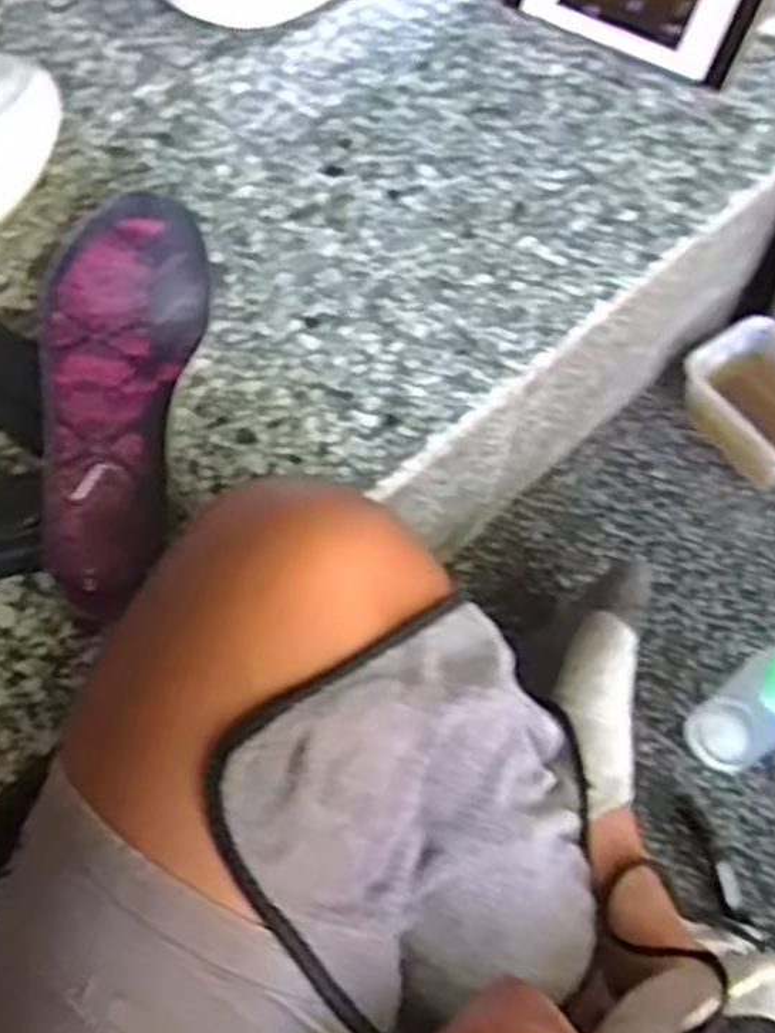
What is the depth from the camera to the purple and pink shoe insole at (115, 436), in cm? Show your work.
Opposite edges: (159, 195), (80, 613)
Physical size parallel to the image plane ~ 22.8 cm
Size in the image = sqrt((159 - 80)**2 + (613 - 195)**2) = 425 px
Focal length ~ 1060 px
Depth = focal length * physical size / size in the image = 1060 * 22.8 / 425 = 56.9 cm
